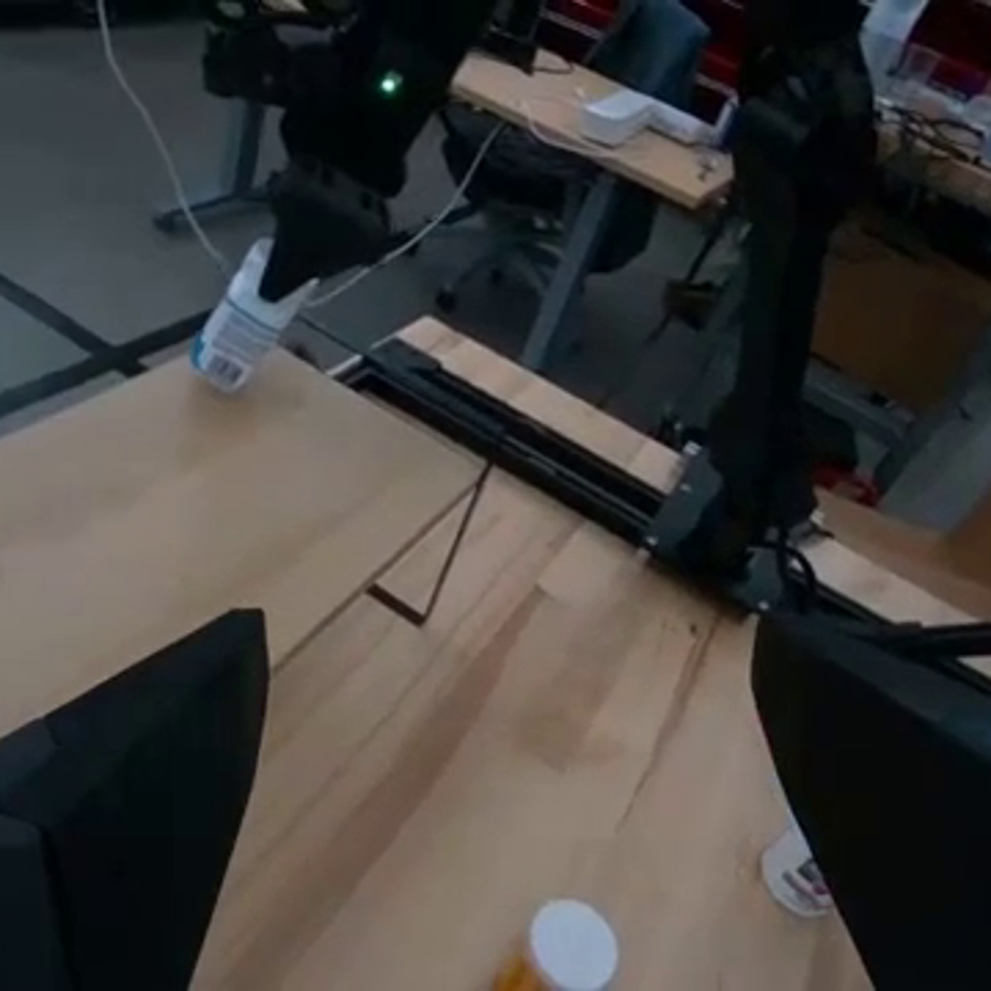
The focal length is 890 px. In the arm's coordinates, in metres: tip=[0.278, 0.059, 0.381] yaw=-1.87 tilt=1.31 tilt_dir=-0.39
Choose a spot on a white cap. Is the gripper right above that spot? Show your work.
White cap: pixel (576, 951)
Spot straight below the gripper: below the picture
Error right in the picture: about 0.157 m
Error up in the picture: about 0.144 m
Picture right, in the arm's axes = (cos(yaw), sin(yaw)) = (cos(-1.87), sin(-1.87)) = (-0.295, -0.956)
Picture up, in the arm's axes = (-sin(yaw), cos(yaw)) = (0.956, -0.295)
Move = error right * picture right + error up * picture up = 0.157 * (-0.295, -0.956) + 0.144 * (0.956, -0.295) = (0.091, -0.193) m
Goal = tip + move = (0.278, 0.059) + (0.091, -0.193) = (0.369, -0.134) m
Length of the move = sqrt(0.091^2 + (-0.193)^2) = 0.213 m
Lined up (within 0.02 m)? 0.213 >= 0.02, so no
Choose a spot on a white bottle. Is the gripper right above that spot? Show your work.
White bottle: pixel (246, 326)
Spot straight below the gripper: below the picture
Error right in the picture: about -0.076 m
Error up in the picture: about 0.386 m
Picture right, in the arm's axes = (cos(yaw), sin(yaw)) = (cos(-1.87), sin(-1.87)) = (-0.295, -0.956)
Picture up, in the arm's axes = (-sin(yaw), cos(yaw)) = (0.956, -0.295)
Move = error right * picture right + error up * picture up = -0.076 * (-0.295, -0.956) + 0.386 * (0.956, -0.295) = (0.391, -0.041) m
Goal = tip + move = (0.278, 0.059) + (0.391, -0.041) = (0.669, 0.018) m
Length of the move = sqrt(0.391^2 + (-0.041)^2) = 0.393 m
Lined up (within 0.02 m)? 0.393 >= 0.02, so no
